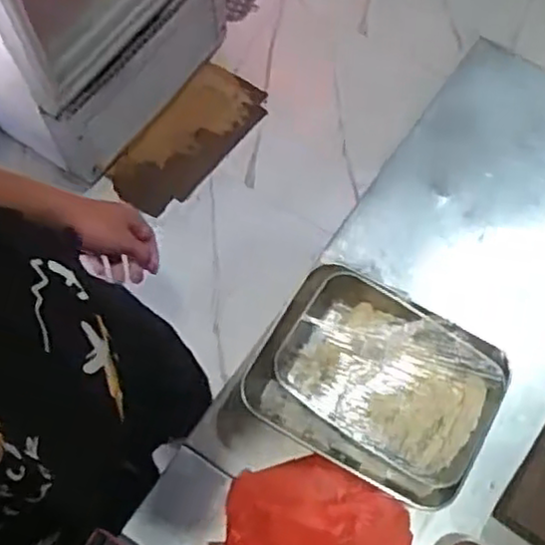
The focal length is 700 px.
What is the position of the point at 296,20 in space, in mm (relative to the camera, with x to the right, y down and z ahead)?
(74, -772, 2167)

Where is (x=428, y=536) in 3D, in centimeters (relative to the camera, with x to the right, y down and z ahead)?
(17.0, 28.6, 73.8)

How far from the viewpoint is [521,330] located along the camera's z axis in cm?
84.7

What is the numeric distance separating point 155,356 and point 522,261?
0.48m

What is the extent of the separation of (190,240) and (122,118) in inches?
14.45

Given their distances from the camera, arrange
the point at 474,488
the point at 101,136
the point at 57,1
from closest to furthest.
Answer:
1. the point at 474,488
2. the point at 57,1
3. the point at 101,136

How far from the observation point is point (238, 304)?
1.84 metres

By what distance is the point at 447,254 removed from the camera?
87.4 cm

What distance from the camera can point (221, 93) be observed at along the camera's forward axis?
6.665ft

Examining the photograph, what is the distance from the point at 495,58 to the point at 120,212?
1.875 feet

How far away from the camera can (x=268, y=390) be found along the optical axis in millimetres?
786

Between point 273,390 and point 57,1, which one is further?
point 57,1

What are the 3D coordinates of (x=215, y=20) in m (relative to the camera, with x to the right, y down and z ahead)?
(-0.159, -0.712, 2.008)

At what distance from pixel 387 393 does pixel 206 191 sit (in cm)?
128.0

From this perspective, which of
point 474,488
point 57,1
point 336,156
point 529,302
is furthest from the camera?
point 336,156

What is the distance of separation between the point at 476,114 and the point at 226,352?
1.03 meters

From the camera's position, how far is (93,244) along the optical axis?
29.29 inches

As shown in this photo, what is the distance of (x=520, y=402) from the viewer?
80.5 cm

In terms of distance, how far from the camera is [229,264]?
6.163 ft

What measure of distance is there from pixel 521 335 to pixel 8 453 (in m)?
0.64

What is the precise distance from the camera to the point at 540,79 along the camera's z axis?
96.2cm

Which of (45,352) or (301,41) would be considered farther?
(301,41)

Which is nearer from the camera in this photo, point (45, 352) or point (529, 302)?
point (45, 352)
